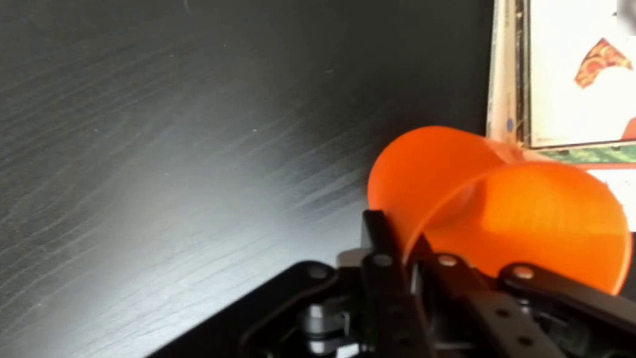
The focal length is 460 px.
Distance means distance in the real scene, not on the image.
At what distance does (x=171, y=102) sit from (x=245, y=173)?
0.165 ft

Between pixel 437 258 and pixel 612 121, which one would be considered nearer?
pixel 437 258

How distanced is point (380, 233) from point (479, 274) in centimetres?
3.4

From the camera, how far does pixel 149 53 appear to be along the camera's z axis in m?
0.222

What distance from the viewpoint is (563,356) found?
0.084 m

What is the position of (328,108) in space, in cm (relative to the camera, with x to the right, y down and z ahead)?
(0.5, -3.4, 22.5)

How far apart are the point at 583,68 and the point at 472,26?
5.1cm

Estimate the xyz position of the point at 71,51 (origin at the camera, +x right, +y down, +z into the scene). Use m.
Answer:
(-0.120, -0.062, 0.222)

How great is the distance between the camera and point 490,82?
0.707 feet

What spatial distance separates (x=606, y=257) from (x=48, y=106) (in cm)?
25.2

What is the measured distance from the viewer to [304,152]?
229 mm

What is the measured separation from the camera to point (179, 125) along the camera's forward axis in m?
0.227

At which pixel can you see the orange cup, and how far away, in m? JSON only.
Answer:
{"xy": [514, 216], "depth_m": 0.206}

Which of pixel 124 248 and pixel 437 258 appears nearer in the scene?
pixel 437 258

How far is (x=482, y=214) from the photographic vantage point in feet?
0.723

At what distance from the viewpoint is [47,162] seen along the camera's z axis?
0.231 m

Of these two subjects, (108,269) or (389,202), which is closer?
(389,202)

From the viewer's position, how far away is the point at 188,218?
236 mm
